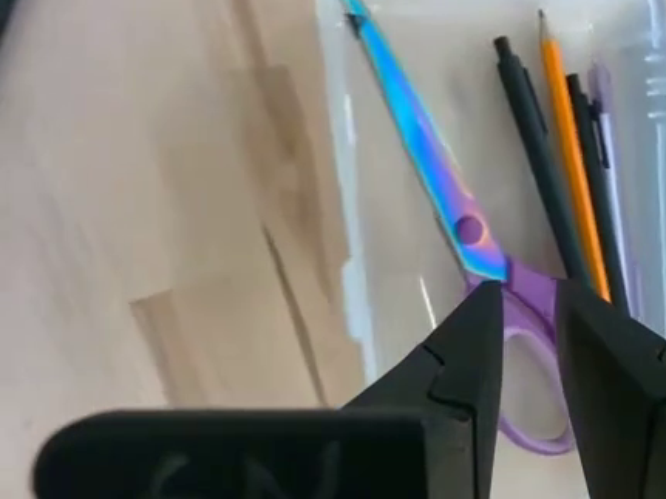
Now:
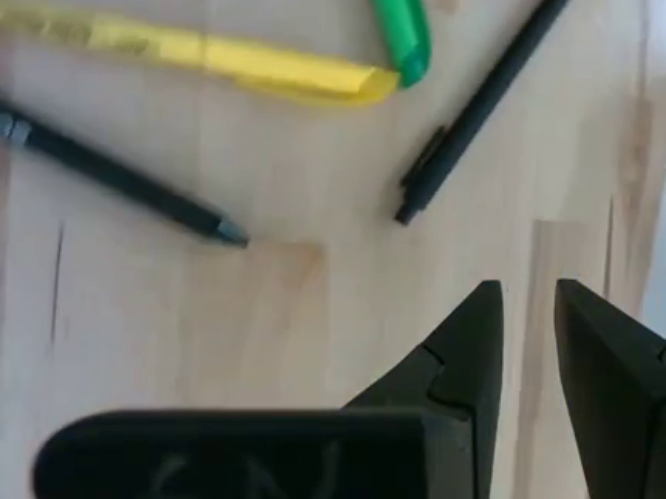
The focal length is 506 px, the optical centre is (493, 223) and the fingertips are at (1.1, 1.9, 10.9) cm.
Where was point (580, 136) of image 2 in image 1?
[168, 162]
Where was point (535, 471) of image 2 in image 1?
out of view
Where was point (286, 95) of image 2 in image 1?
out of view
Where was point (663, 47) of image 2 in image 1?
out of view
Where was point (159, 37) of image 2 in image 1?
out of view
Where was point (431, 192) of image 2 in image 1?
out of view
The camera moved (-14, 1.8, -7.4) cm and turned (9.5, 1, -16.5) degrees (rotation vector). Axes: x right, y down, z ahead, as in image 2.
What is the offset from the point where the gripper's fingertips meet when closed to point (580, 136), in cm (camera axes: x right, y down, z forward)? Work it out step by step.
In image 1: (168, 162)
Lens distortion: small
Corrected for the turn = (168, 162) rotated by (-9.5, -1, 16.5) degrees = (181, 155)
Shift in x = 181 - 580 = -399 px
Pixels from centre = 181 - 493 = -312 px
Depth = (focal length * move right - pixels from centre * move ahead) / shift = (506 * (-14) - (-312) * (-7.4)) / (-399) = (-7084 - 2308.8) / (-399) = -9392.8 / (-399) = 23.5 cm
Right of the camera = (x - centre x) * depth / focal length = (580 - 493) * 23.5 / 506 = 4.0 cm
Down from the camera = (y - centre y) * depth / focal length = (136 - 223) * 23.5 / 506 = -4.0 cm
From the fingertips = (right, down, depth) - fingertips = (4.0, -4.0, 23.5) - (1.1, 1.9, 10.9) = (2.9, -5.9, 12.6) cm
Between the fingers? no
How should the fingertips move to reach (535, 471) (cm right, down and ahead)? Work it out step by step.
In image 1: out of view, so can't triangulate
Depth ≈ 23.4 cm
Right of the camera = (x - centre x) * depth / focal length = (535 - 493) * 23.4 / 506 = 1.9 cm
Down from the camera = (y - centre y) * depth / focal length = (471 - 223) * 23.4 / 506 = 11.5 cm
From the fingertips = (right, down, depth) - fingertips = (1.9, 11.5, 23.4) - (1.1, 1.9, 10.9) = (0.8, 9.6, 12.5) cm
Between the fingers? no
